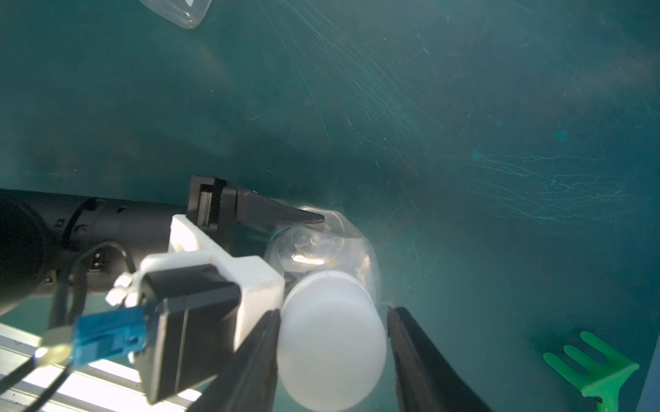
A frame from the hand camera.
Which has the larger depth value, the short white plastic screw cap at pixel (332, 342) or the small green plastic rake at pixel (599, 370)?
small green plastic rake
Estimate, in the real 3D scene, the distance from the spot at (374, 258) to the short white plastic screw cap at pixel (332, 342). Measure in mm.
178
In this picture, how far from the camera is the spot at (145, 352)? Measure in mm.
82
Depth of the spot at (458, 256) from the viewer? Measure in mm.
271
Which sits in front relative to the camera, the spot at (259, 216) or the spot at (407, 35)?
spot at (259, 216)
